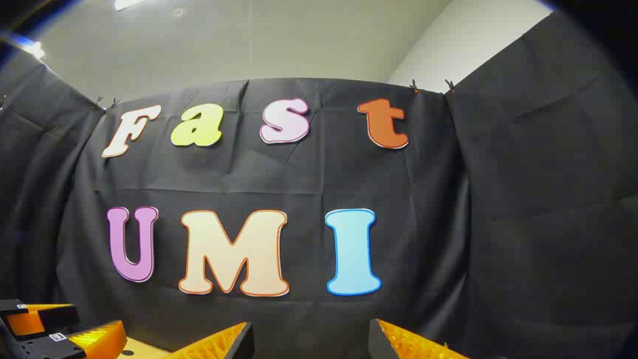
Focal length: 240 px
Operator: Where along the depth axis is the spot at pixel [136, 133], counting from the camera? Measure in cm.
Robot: 86.4
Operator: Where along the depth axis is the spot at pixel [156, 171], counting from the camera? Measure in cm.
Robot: 77.7
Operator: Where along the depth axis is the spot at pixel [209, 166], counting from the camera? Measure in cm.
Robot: 80.9
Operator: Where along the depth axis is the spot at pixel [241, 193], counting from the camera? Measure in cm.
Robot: 77.2
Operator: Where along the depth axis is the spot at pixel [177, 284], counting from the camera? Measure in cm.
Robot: 60.7
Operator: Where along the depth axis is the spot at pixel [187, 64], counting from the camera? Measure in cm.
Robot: 205.5
